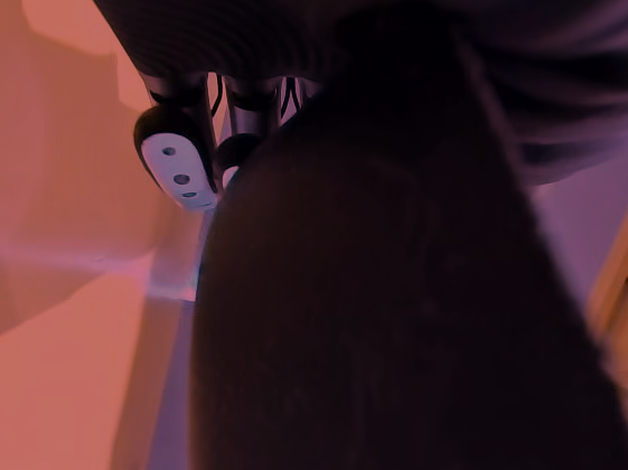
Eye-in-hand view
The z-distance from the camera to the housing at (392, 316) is 5.5 centimeters.
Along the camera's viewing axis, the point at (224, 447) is 6.5 centimeters out.
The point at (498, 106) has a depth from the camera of 6.3 centimeters.
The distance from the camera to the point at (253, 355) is 6.4 centimeters.
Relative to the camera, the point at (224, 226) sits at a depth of 7.9 centimeters.
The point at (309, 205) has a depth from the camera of 6.4 centimeters.
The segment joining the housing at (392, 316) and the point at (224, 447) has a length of 4.2 centimeters.
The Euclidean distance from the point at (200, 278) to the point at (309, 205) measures 4.0 centimeters.
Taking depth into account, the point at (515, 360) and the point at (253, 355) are 4.4 centimeters apart.
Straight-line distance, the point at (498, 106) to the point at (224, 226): 6.3 centimeters.
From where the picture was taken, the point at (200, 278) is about 8.7 centimeters away.
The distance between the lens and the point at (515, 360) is 4.9 centimeters.
